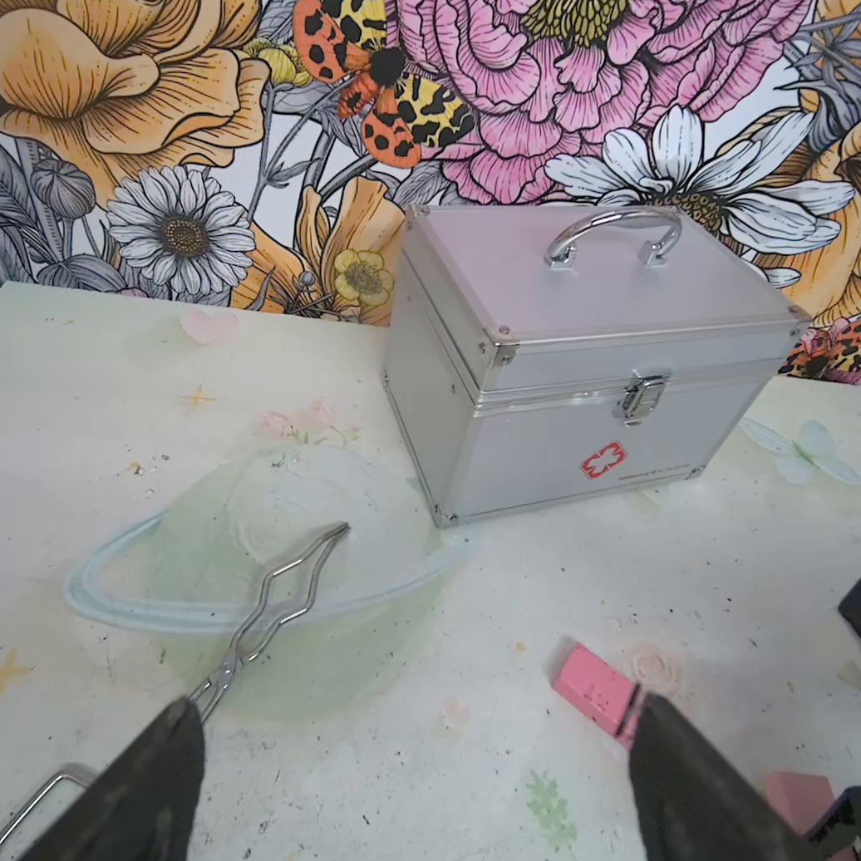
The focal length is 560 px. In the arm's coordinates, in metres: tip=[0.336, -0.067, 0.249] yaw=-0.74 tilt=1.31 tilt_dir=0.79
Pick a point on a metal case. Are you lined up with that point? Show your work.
Metal case: at (587, 347)
Spot straight below the gripper: below the image
Gap right in the image ≈ 0.115 m
Gap up in the image ≈ 0.232 m
Image right, in the arm's axes = (cos(yaw), sin(yaw)) = (cos(-0.74), sin(-0.74)) = (0.738, -0.674)
Image up, in the arm's axes = (-sin(yaw), cos(yaw)) = (0.674, 0.738)
Move = gap right × image right + gap up × image up = 0.115 × (0.738, -0.674) + 0.232 × (0.674, 0.738) = (0.241, 0.094) m
Goal = tip + move = (0.336, -0.067) + (0.241, 0.094) = (0.577, 0.027) m
Length of the move = √(0.241² + 0.094²) = 0.259 m
Lined up (within 0.02 m)? 0.259 ≥ 0.02, so no
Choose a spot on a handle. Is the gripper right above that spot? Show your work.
Handle: at (559, 258)
Spot straight below the gripper: below the image
Gap right in the image ≈ 0.108 m
Gap up in the image ≈ 0.307 m
Image right, in the arm's axes = (cos(yaw), sin(yaw)) = (cos(-0.74), sin(-0.74)) = (0.738, -0.674)
Image up, in the arm's axes = (-sin(yaw), cos(yaw)) = (0.674, 0.738)
Move = gap right × image right + gap up × image up = 0.108 × (0.738, -0.674) + 0.307 × (0.674, 0.738) = (0.287, 0.154) m
Goal = tip + move = (0.336, -0.067) + (0.287, 0.154) = (0.623, 0.087) m
Length of the move = √(0.287² + 0.154²) = 0.326 m
Lined up (within 0.02 m)? 0.326 ≥ 0.02, so no
